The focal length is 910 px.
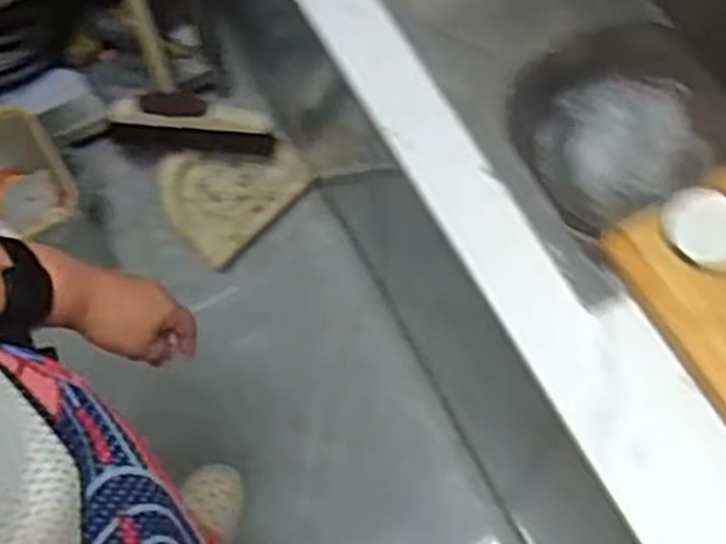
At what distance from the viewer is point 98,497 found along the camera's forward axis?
0.967ft

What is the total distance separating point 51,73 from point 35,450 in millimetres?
1459

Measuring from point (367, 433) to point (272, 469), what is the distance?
0.539 feet

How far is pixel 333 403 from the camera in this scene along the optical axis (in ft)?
5.025

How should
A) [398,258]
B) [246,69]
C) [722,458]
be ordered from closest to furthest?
[722,458] → [398,258] → [246,69]

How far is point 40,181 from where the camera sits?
1.458 m

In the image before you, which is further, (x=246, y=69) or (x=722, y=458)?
(x=246, y=69)

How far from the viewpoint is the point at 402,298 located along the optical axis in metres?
1.539

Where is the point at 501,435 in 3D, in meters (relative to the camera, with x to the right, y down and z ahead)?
(0.215, 0.251, 1.404)

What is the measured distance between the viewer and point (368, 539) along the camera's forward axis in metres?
1.437

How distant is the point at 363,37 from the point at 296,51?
916 mm

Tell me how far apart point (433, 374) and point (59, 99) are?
0.815 meters

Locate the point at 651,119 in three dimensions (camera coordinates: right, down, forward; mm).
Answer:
(303, -160, 931)

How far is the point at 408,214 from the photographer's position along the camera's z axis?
1.552 meters

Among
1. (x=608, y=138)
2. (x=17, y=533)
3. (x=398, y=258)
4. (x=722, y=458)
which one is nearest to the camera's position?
(x=17, y=533)

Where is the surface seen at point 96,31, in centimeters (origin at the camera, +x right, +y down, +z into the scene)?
(-45.9, -41.9, 158.9)

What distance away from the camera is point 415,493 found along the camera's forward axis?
143.0 centimetres

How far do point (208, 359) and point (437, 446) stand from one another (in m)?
0.430

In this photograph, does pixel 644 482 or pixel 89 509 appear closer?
pixel 89 509

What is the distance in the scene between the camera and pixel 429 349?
1505 millimetres

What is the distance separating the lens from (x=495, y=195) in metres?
0.767

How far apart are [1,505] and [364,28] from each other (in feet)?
2.102

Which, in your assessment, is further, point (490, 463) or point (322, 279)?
point (322, 279)
